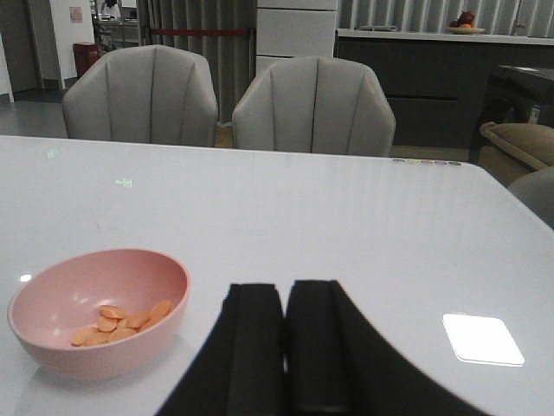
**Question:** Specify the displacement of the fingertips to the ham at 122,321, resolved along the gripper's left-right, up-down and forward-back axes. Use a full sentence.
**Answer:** In the end effector's own frame, reaching the ham at 122,321 takes a move of 13.5cm left, 15.8cm down and 20.9cm forward.

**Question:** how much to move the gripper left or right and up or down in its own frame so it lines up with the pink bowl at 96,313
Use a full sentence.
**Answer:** To line the gripper up with the pink bowl at 96,313 in its own frame, it should move 16.0cm left and 15.5cm down.

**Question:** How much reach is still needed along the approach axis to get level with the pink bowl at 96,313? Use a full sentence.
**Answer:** The approach-axis offset between the TCP and the pink bowl at 96,313 is 21.7cm.

